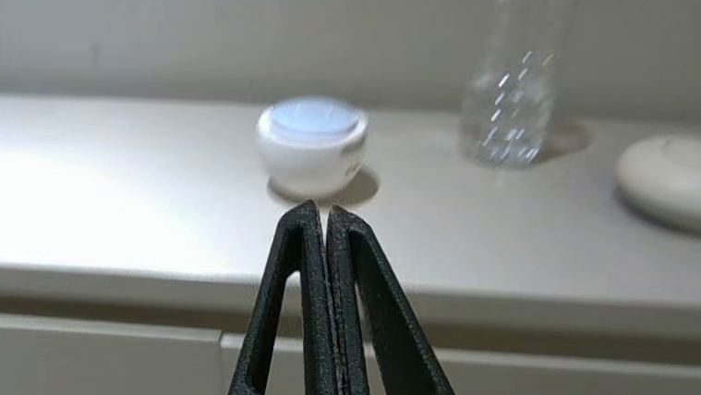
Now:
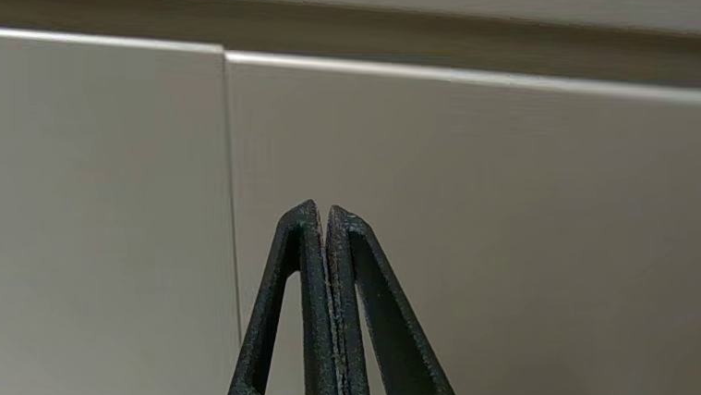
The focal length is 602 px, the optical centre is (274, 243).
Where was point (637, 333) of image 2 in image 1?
out of view
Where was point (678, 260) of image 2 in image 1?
out of view
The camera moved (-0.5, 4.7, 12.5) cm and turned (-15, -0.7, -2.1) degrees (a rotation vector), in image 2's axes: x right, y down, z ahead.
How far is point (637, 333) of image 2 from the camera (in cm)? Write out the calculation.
Same point in image 1: out of view, so can't triangulate
Depth by eye ≈ 36.5 cm
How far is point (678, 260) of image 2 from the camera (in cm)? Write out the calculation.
Same point in image 1: out of view, so can't triangulate
Depth by eye ≈ 31.7 cm
